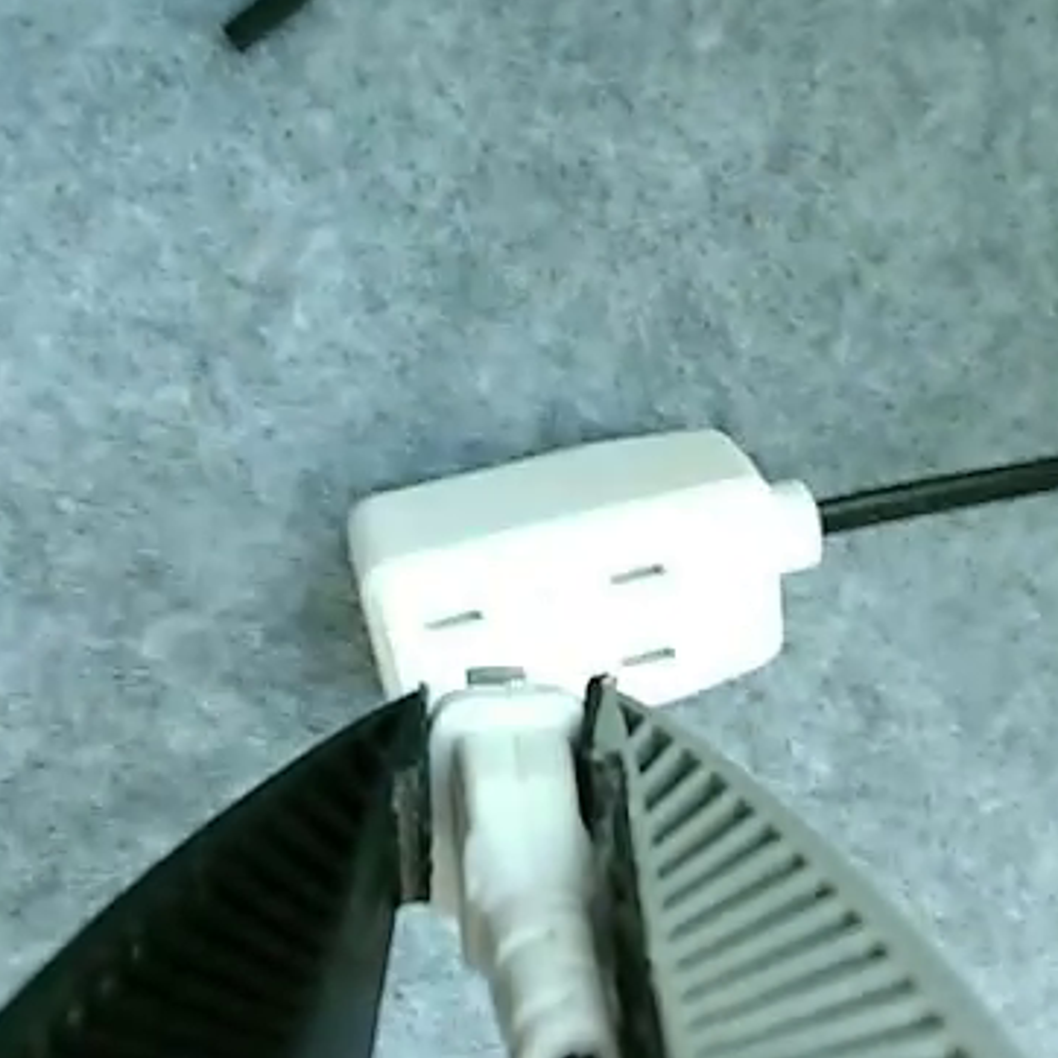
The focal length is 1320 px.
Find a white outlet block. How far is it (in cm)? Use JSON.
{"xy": [580, 559], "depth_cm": 15.2}
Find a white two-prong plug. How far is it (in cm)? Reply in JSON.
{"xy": [518, 854], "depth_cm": 11.3}
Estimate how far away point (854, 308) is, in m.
0.170
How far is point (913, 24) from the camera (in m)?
0.159
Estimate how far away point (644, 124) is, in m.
0.156
